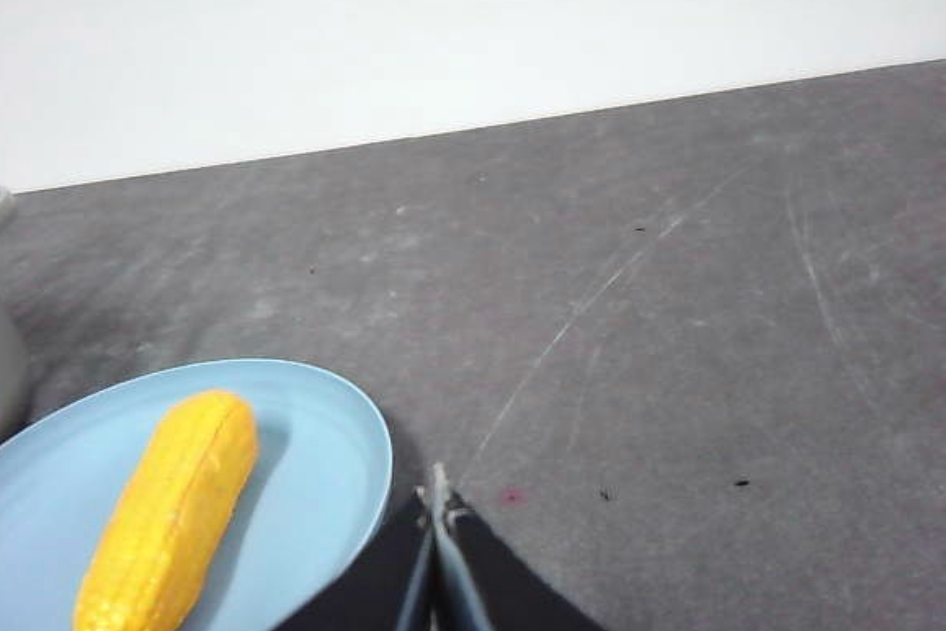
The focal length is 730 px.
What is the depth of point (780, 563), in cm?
25.5
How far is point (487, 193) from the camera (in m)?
0.586
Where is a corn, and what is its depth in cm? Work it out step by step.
Location: (146, 576)
Edges: (116, 503), (216, 547)
Span in pixels = sqrt((216 - 116)**2 + (547 - 503)**2) = 109 px
Physical span ~ 4.0 cm
Depth = focal length * physical span / span in pixels = 730 * 4.0 / 109 = 26.8 cm
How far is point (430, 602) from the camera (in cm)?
11.5
